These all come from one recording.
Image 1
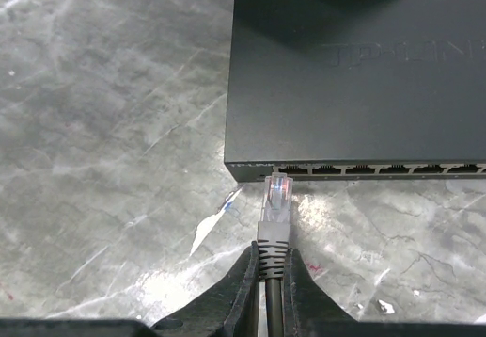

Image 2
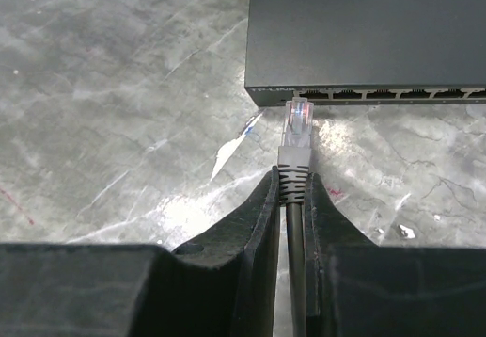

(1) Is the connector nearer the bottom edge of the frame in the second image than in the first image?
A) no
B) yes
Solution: A
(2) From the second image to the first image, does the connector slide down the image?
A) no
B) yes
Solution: B
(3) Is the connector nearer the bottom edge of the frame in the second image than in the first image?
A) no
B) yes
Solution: A
